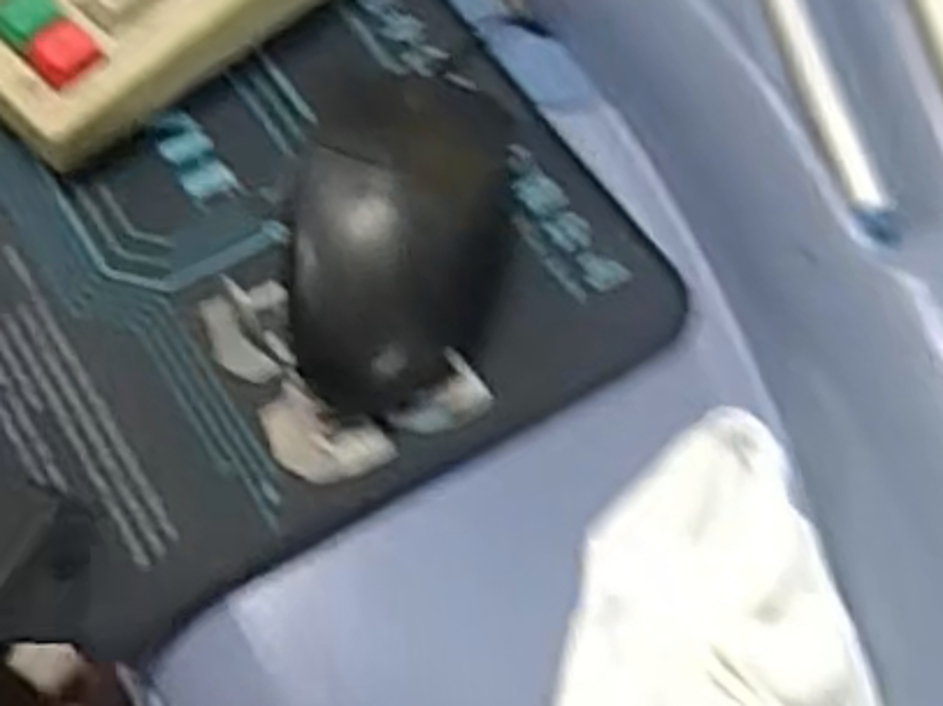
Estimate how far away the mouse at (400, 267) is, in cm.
41.7
